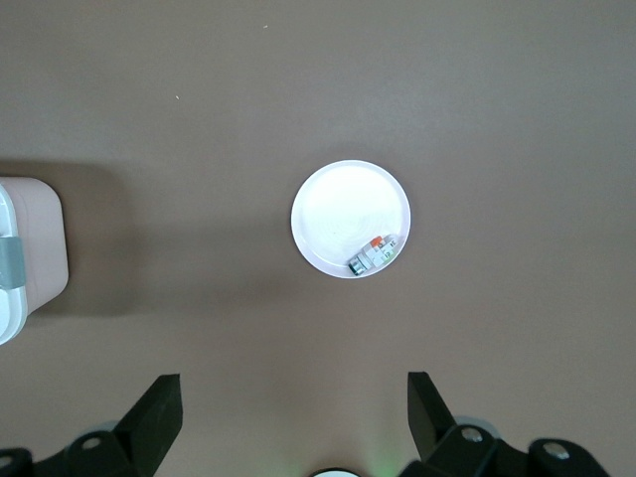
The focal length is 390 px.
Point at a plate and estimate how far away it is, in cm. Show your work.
Location: (350, 203)
Opposite edges: (291, 219), (409, 219)
Size in pixels = 409 - 291 = 118 px
Real size: about 18.4 cm
Depth = focal length * real size / size in pixels = 390 * 18.4 / 118 = 60.8 cm
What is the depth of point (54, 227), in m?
0.579
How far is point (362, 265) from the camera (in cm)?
59.7
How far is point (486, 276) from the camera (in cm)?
62.8
